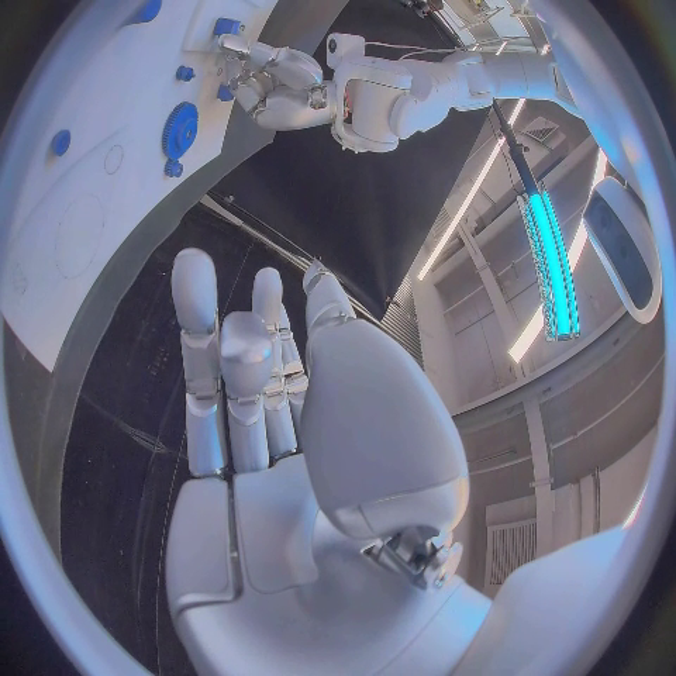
Question: What's the distance to the surface at (371,296) from the camera position?
a. 1378 millimetres
b. 795 millimetres
Answer: a.

Question: Find the difference in distance from the camera, the surface at (224,182) versus the surface at (190,223).
a. 101 millimetres
b. 206 millimetres
c. 49 millimetres
d. 24 millimetres
Answer: b.

Question: Checking: how far is the surface at (387,295) from my camera right now?
a. 1417 millimetres
b. 1999 millimetres
Answer: a.

Question: Can you tell how far the surface at (266,159) is from the camera?
a. 1507 millimetres
b. 882 millimetres
c. 2573 millimetres
d. 516 millimetres
Answer: b.

Question: From this vantage point, how far off is the surface at (354,166)?
a. 988 millimetres
b. 2073 millimetres
Answer: a.

Question: What's the range from the camera to the surface at (469,371)?
a. 2023 millimetres
b. 3419 millimetres
Answer: a.

Question: In three-dimensional space, how far apart are the surface at (266,159) and the surface at (371,296)?
a. 1021 millimetres
b. 2766 millimetres
c. 4553 millimetres
d. 1681 millimetres
Answer: a.

Question: Checking: how far is the surface at (190,223) from the surface at (224,182)?
a. 380 millimetres
b. 194 millimetres
c. 1470 millimetres
d. 748 millimetres
Answer: a.

